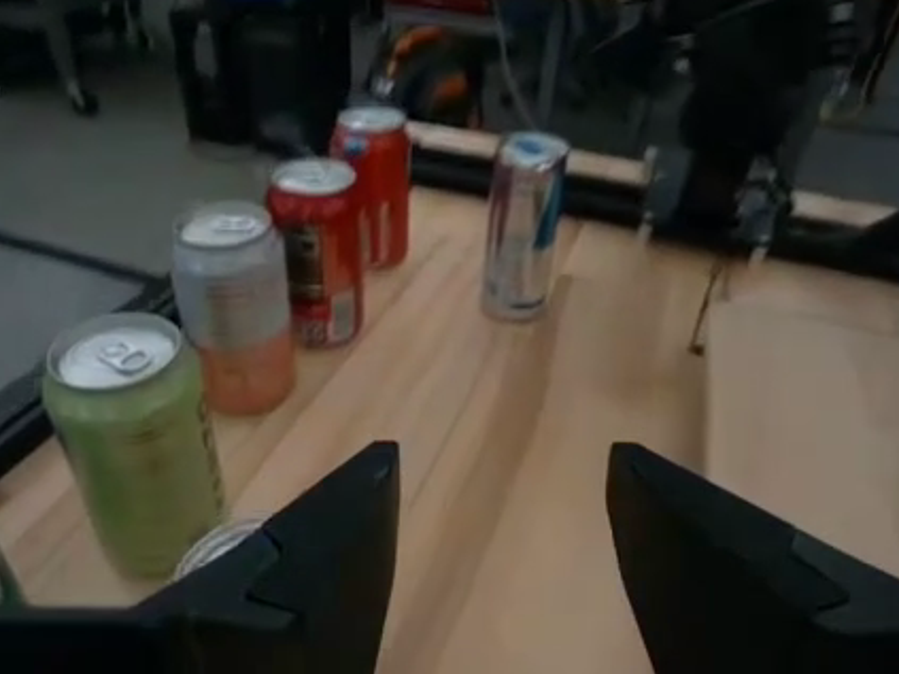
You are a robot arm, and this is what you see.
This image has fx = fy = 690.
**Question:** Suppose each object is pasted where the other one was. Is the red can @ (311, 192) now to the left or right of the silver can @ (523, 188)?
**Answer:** right

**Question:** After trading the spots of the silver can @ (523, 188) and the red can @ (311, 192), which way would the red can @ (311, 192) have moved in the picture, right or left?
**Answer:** right

